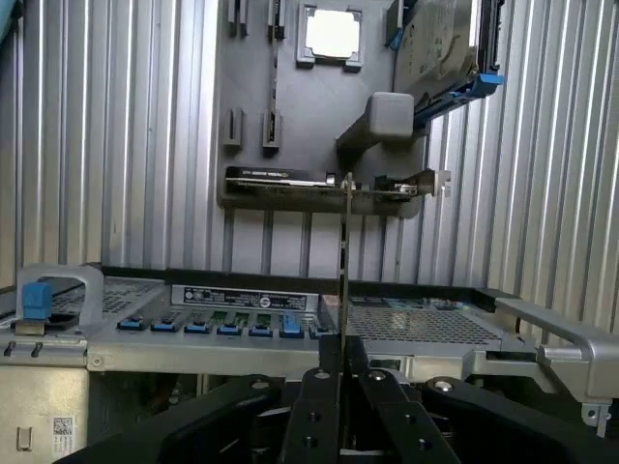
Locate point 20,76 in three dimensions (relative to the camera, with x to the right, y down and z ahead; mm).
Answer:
(-269, -149, 352)

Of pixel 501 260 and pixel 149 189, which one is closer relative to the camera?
pixel 149 189

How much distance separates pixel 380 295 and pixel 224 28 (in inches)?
11.93

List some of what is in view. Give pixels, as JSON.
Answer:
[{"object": "ram", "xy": [346, 261]}]

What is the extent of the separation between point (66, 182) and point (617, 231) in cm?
58.9

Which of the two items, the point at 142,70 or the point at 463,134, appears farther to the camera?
the point at 463,134

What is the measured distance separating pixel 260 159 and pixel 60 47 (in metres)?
0.214

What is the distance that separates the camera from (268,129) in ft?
1.156

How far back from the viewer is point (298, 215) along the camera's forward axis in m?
0.390

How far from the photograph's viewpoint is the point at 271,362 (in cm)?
22.3

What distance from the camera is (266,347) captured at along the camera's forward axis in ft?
0.740

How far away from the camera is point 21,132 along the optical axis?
35.5cm

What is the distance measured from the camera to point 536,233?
0.417m

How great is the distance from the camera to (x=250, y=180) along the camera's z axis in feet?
1.000

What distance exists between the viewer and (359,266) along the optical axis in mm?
400

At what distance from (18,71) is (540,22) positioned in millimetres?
526

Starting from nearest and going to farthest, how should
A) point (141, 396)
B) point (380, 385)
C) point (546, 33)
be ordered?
1. point (380, 385)
2. point (141, 396)
3. point (546, 33)

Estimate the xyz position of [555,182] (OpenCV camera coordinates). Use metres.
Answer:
(0.272, -0.060, 0.415)
